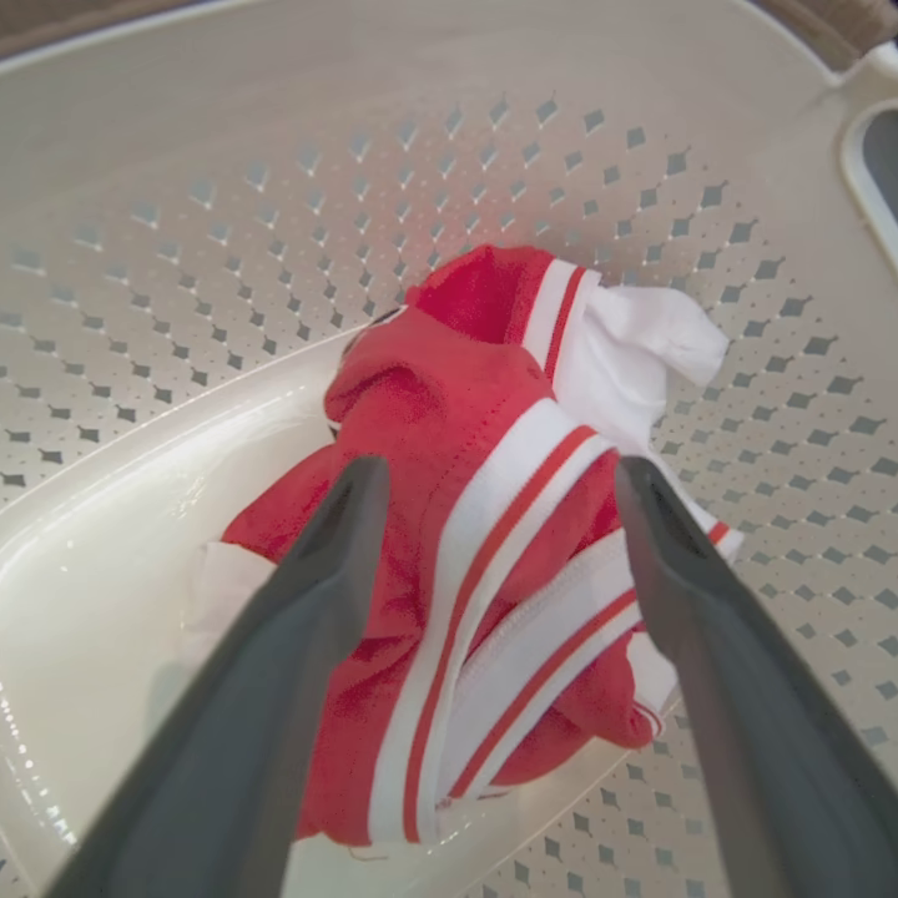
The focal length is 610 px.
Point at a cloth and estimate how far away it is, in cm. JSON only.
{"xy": [506, 669], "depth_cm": 13.7}
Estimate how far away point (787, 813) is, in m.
0.052
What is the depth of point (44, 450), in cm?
18.1
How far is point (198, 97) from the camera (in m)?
0.119
